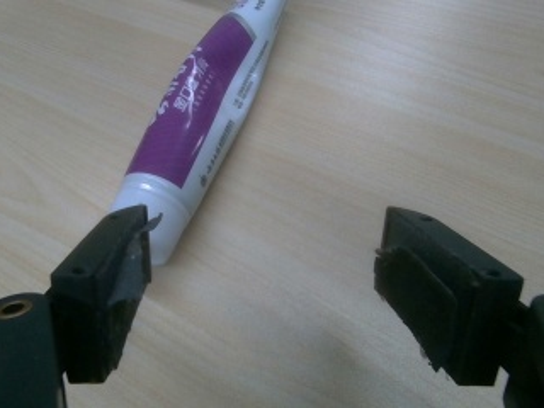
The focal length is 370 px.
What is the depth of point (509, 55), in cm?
20.0
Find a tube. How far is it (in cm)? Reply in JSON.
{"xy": [204, 106], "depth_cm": 15.7}
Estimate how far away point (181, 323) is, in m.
0.134
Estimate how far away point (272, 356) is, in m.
0.126
